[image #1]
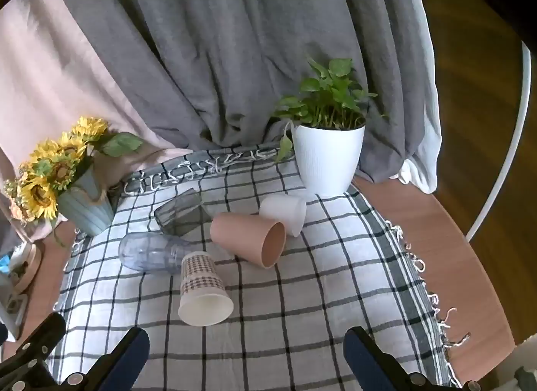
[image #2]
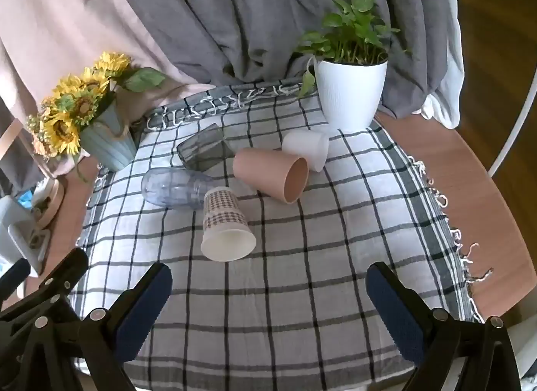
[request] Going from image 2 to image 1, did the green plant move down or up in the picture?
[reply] Down.
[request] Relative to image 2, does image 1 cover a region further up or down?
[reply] Up.
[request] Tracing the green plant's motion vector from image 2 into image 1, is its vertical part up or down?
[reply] Down.
